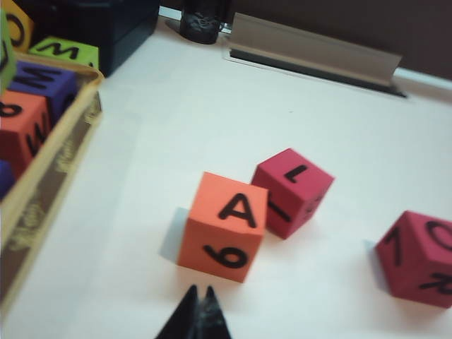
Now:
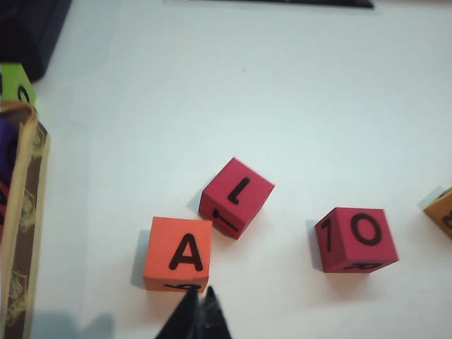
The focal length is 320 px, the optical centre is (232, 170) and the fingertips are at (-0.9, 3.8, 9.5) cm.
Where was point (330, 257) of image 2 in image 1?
[400, 272]
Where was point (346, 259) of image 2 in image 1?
[426, 260]
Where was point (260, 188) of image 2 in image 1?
[319, 177]
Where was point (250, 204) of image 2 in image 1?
[308, 187]
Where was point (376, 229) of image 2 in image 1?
out of view
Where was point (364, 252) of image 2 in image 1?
[447, 257]
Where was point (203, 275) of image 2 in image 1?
[257, 233]
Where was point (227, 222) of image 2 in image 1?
[279, 211]
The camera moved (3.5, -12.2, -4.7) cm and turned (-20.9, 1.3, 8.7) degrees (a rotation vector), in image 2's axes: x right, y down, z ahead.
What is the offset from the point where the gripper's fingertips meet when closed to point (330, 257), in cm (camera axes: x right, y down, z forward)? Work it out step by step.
In image 1: (400, 272)
Lens distortion: small
With the camera's turn undone = (400, 272) rotated by (20.9, -1.3, -8.7) degrees = (390, 127)
Parallax in y = 127 - 257 = -130 px
Pixels from centre = 127 - 170 = -43 px
Depth = (focal length * move down - pixels from centre * move ahead) / parallax = (320 * (-12.2) - (-43) * (-4.7)) / (-130) = (-3904 - 202.1) / (-130) = -4106.1 / (-130) = 31.6 cm
Right of the camera = (x - centre x) * depth / focal length = (330 - 232) * 31.6 / 320 = 9.7 cm
Down from the camera = (y - centre y) * depth / focal length = (257 - 170) * 31.6 / 320 = 8.6 cm
From the fingertips = (right, down, depth) - fingertips = (9.7, 8.6, 31.6) - (-0.9, 3.8, 9.5) = (10.6, 4.8, 22.1) cm
Between the fingers? no
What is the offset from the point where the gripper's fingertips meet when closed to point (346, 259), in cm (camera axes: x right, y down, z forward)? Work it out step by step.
In image 1: (426, 260)
Lens distortion: small
With the camera's turn undone = (426, 260) rotated by (20.9, -1.3, -8.7) degrees = (415, 112)
Parallax in y = 112 - 259 = -147 px
Pixels from centre = 112 - 170 = -58 px
Depth = (focal length * move down - pixels from centre * move ahead) / parallax = (320 * (-12.2) - (-58) * (-4.7)) / (-147) = (-3904 - 272.6) / (-147) = -4176.6 / (-147) = 28.4 cm
Right of the camera = (x - centre x) * depth / focal length = (346 - 232) * 28.4 / 320 = 10.1 cm
Down from the camera = (y - centre y) * depth / focal length = (259 - 170) * 28.4 / 320 = 7.9 cm
From the fingertips = (right, down, depth) - fingertips = (10.1, 7.9, 28.4) - (-0.9, 3.8, 9.5) = (11.0, 4.1, 18.9) cm
Between the fingers? no
